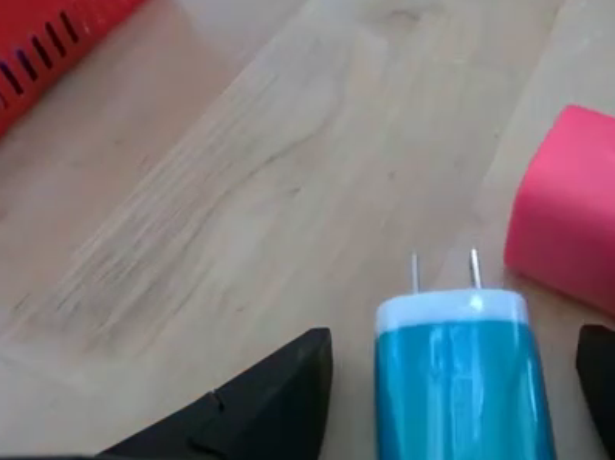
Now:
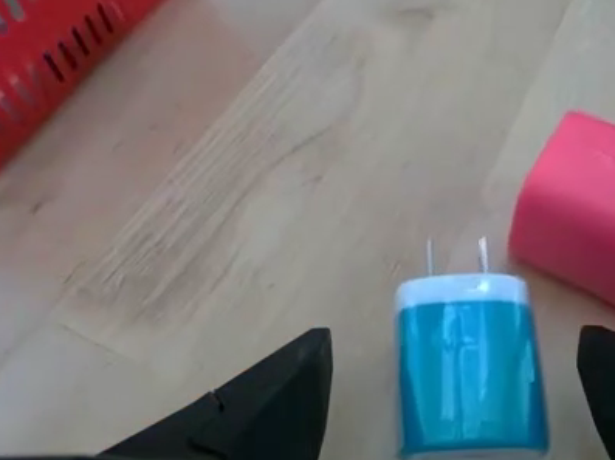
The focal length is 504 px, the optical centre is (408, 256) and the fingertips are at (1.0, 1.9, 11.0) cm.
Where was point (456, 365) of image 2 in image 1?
[445, 399]
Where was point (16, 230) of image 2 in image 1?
out of view
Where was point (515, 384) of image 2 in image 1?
[514, 419]
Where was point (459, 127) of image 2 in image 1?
[447, 133]
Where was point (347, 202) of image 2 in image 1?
[326, 215]
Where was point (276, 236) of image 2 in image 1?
[247, 254]
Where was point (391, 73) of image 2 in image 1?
[375, 78]
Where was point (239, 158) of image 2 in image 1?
[210, 171]
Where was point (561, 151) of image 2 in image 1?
[561, 147]
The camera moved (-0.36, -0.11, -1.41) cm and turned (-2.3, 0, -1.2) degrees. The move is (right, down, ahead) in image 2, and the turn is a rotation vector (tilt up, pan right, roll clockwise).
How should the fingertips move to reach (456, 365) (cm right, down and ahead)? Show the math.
Match in image 1: (445, 399)
Lens distortion: small
Corrected for the turn = (445, 399) rotated by (2.3, 0, 1.2) degrees = (442, 378)
Parallax in x = 442 − 456 = -14 px
Pixels from centre = 442 − 408 = 34 px
Depth = (focal length × move right − pixels from centre × move ahead) ÷ parallax = (504 × (-0.36) − 34 × (-1.41)) ÷ (-14) = (-181.44 − (-47.94)) ÷ (-14) = -133.5 ÷ (-14) = 9.5 cm
Right of the camera = (x − centre x) × depth ÷ focal length = (456 − 408) × 9.5 ÷ 504 = 0.9 cm
Down from the camera = (y − centre y) × depth ÷ focal length = (365 − 256) × 9.5 ÷ 504 = 2.1 cm
From the fingertips = (right, down, depth) − fingertips = (0.9, 2.1, 9.5) − (1.0, 1.9, 11.0) = (-0.1, 0.2, -1.5) cm
Between the fingers? yes
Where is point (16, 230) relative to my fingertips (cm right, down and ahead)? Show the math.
Match in image 1: out of view, so can't triangulate
Depth ≈ 15.1 cm
Right of the camera ≈ -11.9 cm
Down from the camera ≈ -0.8 cm
From the fingertips = (right, down, depth) − fingertips = (-11.9, -0.8, 15.1) − (1.0, 1.9, 11.0) = (-12.9, -2.7, 4.1) cm
Between the fingers? no
